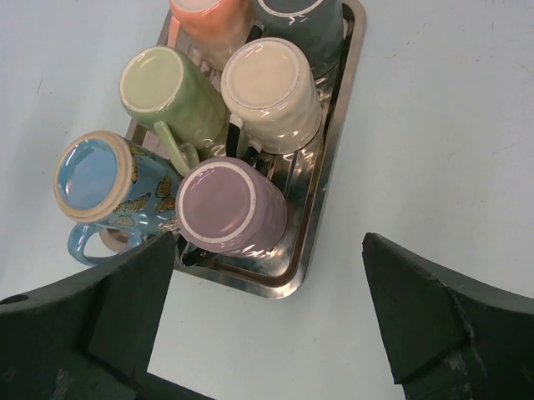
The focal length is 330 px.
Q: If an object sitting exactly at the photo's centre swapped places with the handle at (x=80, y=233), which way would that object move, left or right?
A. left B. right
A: A
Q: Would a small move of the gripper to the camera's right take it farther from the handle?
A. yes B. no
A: A
